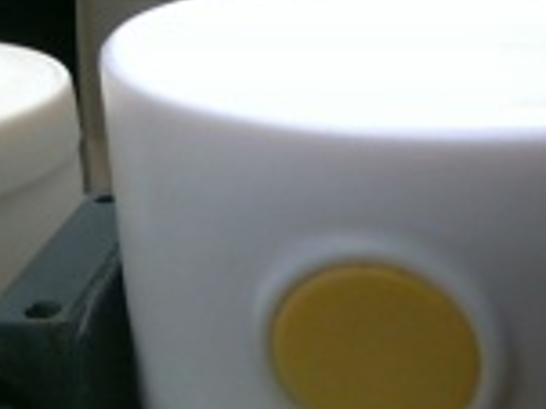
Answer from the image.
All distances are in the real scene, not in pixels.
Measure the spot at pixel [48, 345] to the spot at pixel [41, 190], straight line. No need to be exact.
0.05 meters

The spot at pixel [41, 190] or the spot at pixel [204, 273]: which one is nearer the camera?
The spot at pixel [204, 273]

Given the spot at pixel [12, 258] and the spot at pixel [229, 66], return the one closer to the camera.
The spot at pixel [229, 66]

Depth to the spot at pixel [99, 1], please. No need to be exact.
1.69 meters

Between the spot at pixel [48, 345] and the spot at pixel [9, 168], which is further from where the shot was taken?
The spot at pixel [9, 168]

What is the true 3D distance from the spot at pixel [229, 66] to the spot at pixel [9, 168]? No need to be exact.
0.07 meters

